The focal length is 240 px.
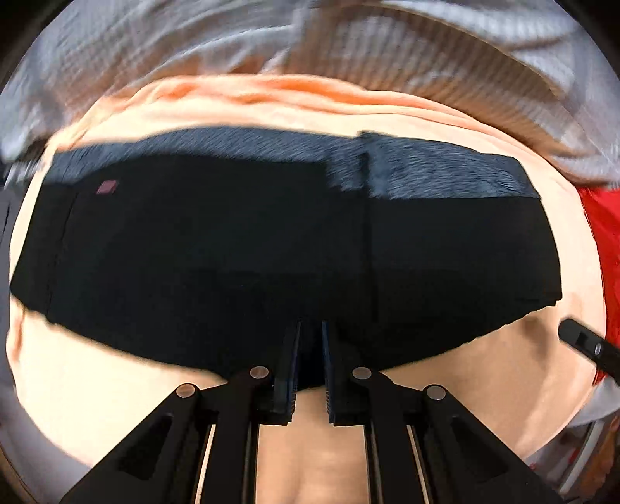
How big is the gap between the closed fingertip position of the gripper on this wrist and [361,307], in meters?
0.036

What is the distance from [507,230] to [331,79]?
9.62 inches

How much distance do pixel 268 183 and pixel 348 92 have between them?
15.3 cm

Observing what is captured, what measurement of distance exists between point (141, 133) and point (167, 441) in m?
0.274

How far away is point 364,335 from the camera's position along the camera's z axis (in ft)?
0.469

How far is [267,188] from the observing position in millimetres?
166

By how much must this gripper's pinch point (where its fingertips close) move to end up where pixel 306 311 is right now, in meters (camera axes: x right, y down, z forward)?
(-0.004, -0.006, 0.013)

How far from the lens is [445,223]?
0.554 feet

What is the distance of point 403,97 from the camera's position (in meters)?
0.210

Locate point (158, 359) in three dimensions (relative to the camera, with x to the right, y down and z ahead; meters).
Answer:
(-0.106, 0.064, 0.128)

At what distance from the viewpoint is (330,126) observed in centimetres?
19.9

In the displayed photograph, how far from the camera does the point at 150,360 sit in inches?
5.03

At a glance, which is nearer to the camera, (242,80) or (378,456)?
(378,456)

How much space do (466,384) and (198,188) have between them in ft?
0.847

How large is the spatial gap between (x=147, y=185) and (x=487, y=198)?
310 millimetres

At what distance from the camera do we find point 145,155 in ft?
0.545

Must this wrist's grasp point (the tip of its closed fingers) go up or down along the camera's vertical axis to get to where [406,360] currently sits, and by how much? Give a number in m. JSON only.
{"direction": "down", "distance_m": 0.029}

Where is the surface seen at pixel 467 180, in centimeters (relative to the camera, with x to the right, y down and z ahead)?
(14.3, -7.8, 17.9)

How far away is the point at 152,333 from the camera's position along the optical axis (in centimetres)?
13.2

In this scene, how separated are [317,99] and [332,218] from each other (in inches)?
5.88

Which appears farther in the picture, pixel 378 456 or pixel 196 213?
pixel 196 213

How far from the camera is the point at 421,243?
162 mm

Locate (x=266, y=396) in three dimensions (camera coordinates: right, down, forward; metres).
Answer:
(-0.016, 0.044, 0.070)

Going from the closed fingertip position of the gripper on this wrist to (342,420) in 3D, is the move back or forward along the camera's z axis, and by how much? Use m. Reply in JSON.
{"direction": "back", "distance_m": 0.064}

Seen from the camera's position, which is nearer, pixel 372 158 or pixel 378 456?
pixel 378 456
